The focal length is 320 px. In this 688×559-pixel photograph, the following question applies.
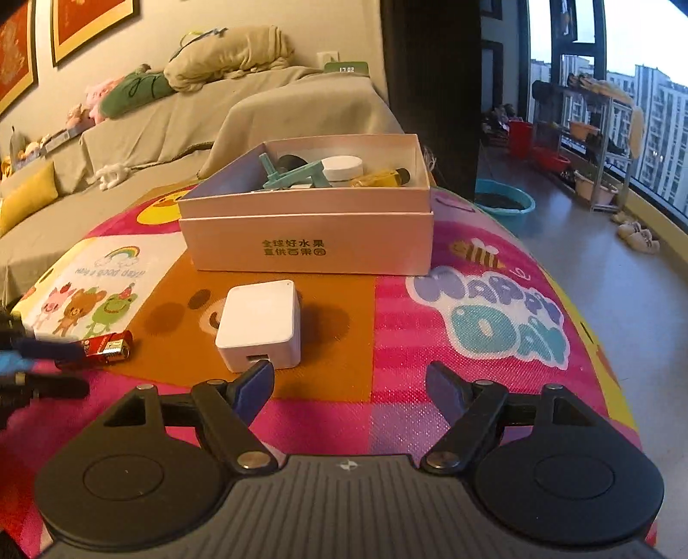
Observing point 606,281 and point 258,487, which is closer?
point 258,487

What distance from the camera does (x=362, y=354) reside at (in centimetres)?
18.0

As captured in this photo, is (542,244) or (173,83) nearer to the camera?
(173,83)

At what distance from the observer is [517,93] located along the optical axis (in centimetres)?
262.5

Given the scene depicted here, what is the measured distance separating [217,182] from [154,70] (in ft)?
4.055

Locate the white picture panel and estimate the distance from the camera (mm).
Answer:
(93,286), 258 mm

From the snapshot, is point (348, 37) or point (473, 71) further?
point (348, 37)

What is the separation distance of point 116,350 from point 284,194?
0.160 meters

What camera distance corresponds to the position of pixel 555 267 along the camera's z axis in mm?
1129

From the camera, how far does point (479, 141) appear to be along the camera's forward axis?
96.9cm

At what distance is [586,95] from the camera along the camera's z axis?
132.1 centimetres

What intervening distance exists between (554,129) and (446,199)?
2.420 metres

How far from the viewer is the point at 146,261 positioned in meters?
0.286

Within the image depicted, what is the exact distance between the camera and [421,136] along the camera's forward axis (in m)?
0.875

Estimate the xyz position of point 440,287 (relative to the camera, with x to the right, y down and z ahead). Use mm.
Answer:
(65, -2, 220)

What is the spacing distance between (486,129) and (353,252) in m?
3.229

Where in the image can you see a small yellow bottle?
[381,177]

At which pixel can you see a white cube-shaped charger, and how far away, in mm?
(260,325), 171 mm

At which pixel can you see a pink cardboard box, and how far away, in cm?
(310, 241), 22.4 cm

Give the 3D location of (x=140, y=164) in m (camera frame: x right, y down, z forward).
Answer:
(-0.851, -0.516, 1.040)

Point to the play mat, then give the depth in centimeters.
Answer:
(508,275), 23.8 centimeters

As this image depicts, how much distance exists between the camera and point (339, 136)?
353 mm

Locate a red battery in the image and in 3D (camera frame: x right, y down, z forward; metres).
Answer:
(110,346), at (-0.167, 0.040, 0.177)
